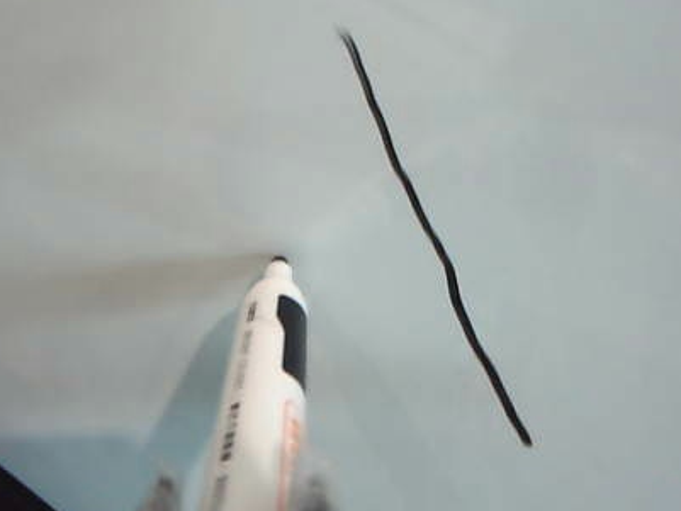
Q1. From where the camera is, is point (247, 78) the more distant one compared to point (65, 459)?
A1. no

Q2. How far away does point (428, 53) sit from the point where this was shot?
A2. 6.1 inches

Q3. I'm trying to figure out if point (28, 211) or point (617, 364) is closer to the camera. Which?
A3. point (617, 364)

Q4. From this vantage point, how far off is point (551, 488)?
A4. 7.4 inches

